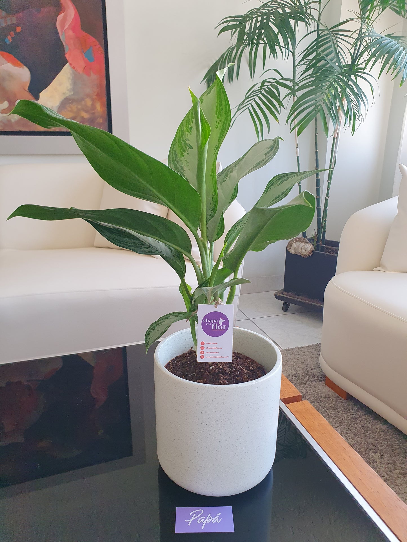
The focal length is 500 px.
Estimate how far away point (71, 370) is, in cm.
112.0
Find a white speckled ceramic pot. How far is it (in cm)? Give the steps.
Position in the image: (217, 420)
Opposite edges: (209, 495), (235, 327)
Size in pixels = √((235 - 209)² + (495 - 327)²) = 170 px
Real size ≈ 26.3 cm
Depth = focal length × real size / size in pixels = 500 × 26.3 / 170 = 77.4 cm
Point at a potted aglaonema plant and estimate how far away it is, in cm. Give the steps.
Position in the image: (199, 197)
Opposite edges: (192, 96), (235, 492)
Size in pixels = √((235 - 192)² + (492 - 96)²) = 398 px
Real size ≈ 61.5 cm
Depth = focal length × real size / size in pixels = 500 × 61.5 / 398 = 77.3 cm
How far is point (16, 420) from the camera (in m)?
0.970
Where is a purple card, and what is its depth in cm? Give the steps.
Position in the image: (204, 519)
Opposite edges: (175, 519), (233, 519)
Size in pixels = 233 - 175 = 58 px
Real size ≈ 9.0 cm
Depth = focal length × real size / size in pixels = 500 × 9.0 / 58 = 77.6 cm
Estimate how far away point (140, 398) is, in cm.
103.4
